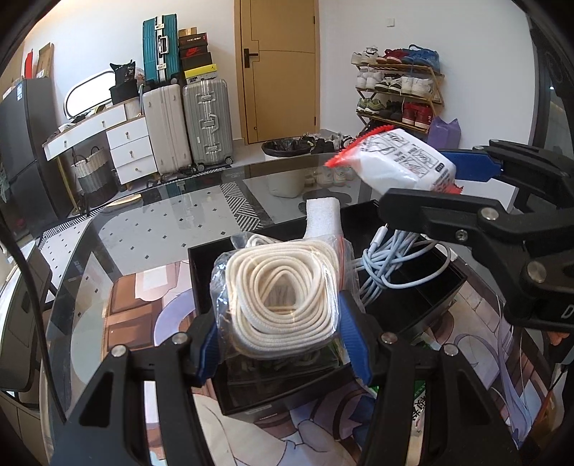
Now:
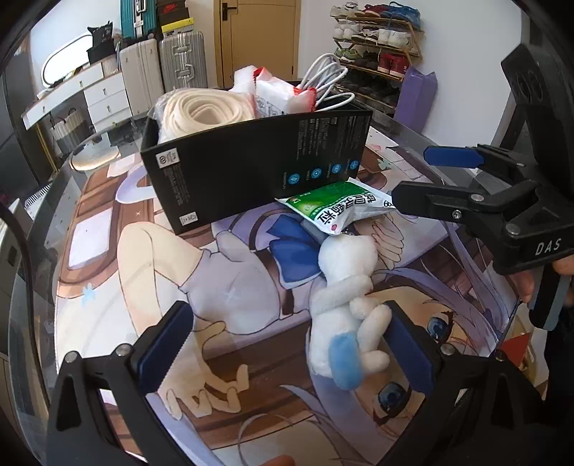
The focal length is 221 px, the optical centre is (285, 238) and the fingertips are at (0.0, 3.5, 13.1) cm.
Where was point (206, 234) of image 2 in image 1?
[286, 423]
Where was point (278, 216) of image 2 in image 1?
[359, 398]
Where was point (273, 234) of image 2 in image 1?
[356, 420]
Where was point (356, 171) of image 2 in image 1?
[428, 323]
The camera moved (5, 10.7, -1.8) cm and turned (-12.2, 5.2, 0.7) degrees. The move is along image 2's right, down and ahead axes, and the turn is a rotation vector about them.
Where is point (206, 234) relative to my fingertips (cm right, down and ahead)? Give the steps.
In image 1: (286, 423)
Lens distortion: too large to triangulate
Depth ≈ 15.8 cm
Right of the camera ≈ -5.9 cm
Down from the camera ≈ -0.3 cm
Offset = (right, down, depth) - fingertips = (-5.9, -0.3, 15.8) - (0.0, 3.5, 13.1) = (-5.9, -3.8, 2.7) cm
Between the fingers? no
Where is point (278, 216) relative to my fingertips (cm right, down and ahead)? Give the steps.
In image 1: (359, 398)
Lens distortion: too large to triangulate
Depth ≈ 17.2 cm
Right of the camera = (x - centre x) × depth / focal length = (278 - 285) × 17.2 / 221 = -0.5 cm
Down from the camera = (y - centre y) × depth / focal length = (216 - 238) × 17.2 / 221 = -1.7 cm
Offset = (right, down, depth) - fingertips = (-0.5, -1.7, 17.2) - (0.0, 3.5, 13.1) = (-0.5, -5.2, 4.1) cm
Between the fingers? no
